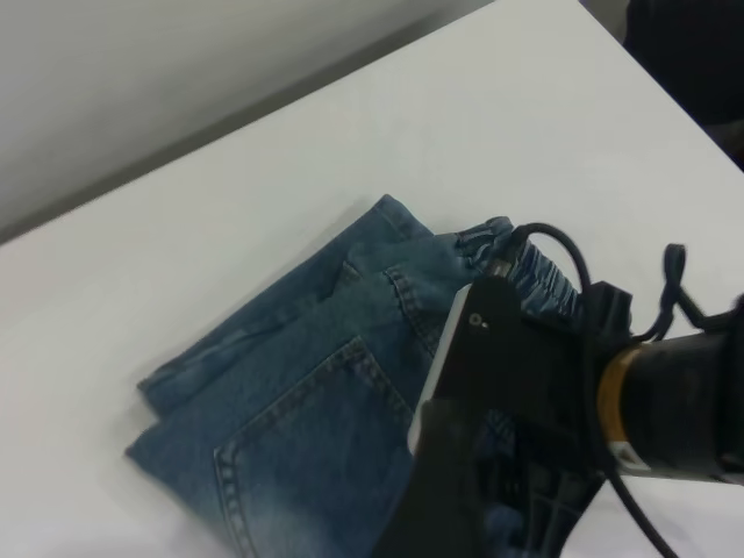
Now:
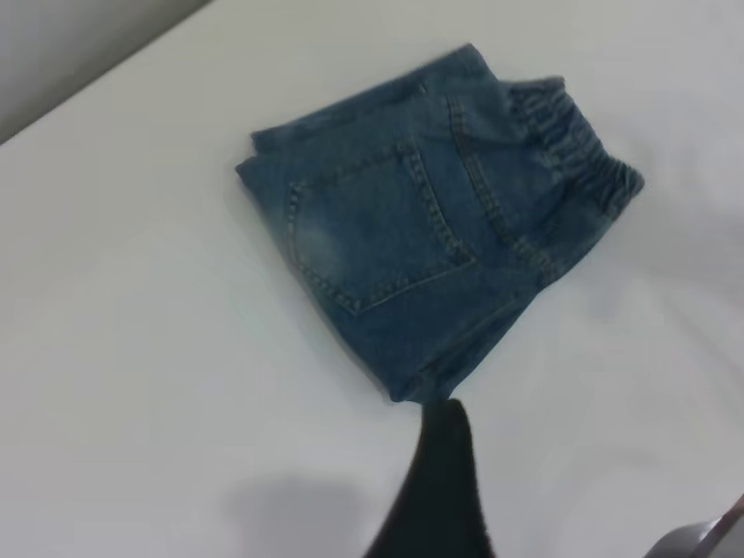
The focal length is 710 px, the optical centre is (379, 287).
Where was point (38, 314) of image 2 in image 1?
out of view
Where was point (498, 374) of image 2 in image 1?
out of view
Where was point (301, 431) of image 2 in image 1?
out of view
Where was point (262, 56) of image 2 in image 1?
[271, 174]
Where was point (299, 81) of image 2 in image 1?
[316, 214]
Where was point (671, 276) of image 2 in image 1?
out of view
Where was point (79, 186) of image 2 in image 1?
out of view
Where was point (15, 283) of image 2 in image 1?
out of view
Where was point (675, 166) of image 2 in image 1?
out of view
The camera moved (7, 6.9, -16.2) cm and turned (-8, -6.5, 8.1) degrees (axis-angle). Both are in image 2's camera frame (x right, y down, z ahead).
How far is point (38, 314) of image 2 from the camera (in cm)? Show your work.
In image 1: out of view, so can't triangulate
Depth by eye ~ 52.2 cm
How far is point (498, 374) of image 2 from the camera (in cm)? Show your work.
In image 1: out of view, so can't triangulate
Depth by eye ~ 55.3 cm
